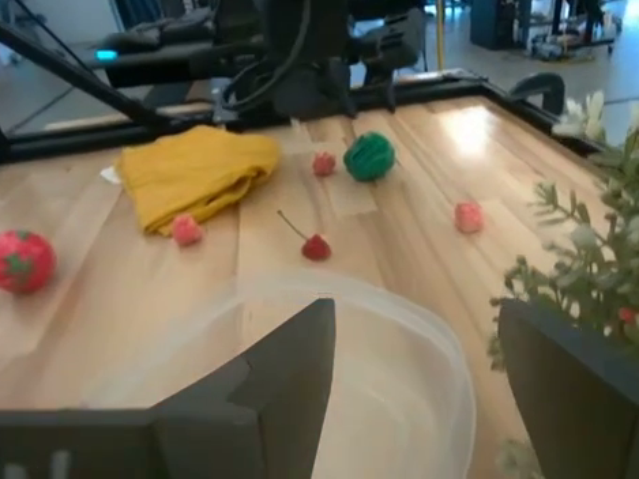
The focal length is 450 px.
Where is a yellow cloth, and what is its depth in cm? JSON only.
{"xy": [190, 173], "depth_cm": 50.1}
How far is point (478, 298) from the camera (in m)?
0.326
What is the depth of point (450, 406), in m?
0.250
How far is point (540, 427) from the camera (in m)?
0.087
